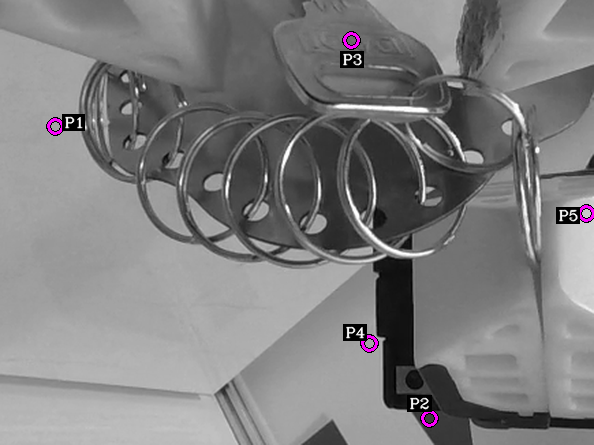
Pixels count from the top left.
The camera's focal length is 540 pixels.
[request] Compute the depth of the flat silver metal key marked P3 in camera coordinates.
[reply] Around 9.0 centimeters.
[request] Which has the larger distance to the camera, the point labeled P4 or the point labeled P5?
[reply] The point labeled P4.
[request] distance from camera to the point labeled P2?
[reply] Around 72.3 centimeters.
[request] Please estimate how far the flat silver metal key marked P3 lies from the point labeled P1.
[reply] Around 36.6 centimeters.
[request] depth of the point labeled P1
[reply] Around 40.6 centimeters.
